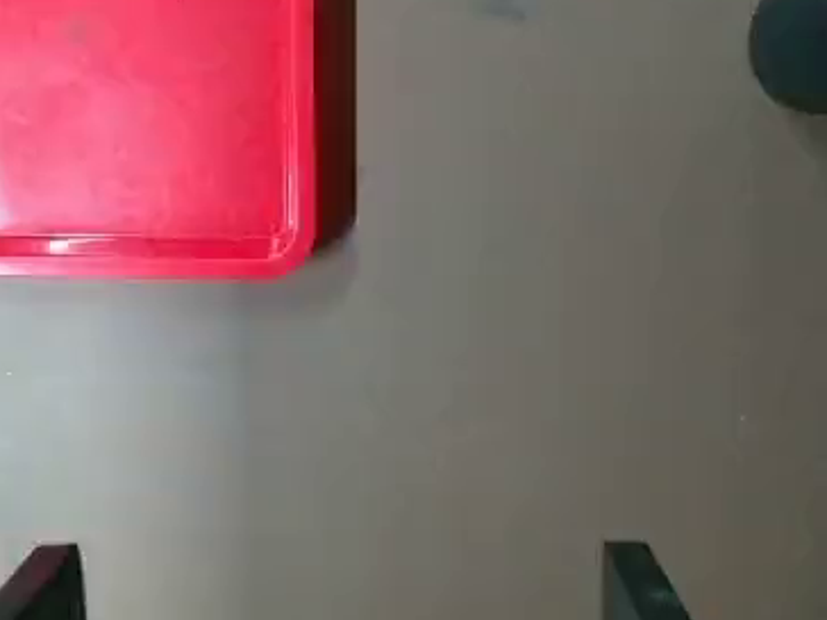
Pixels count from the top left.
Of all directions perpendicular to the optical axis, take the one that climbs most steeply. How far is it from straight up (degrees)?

77°

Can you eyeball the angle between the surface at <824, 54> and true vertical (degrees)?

1°

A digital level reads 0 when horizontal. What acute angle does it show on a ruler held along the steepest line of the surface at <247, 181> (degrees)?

0°

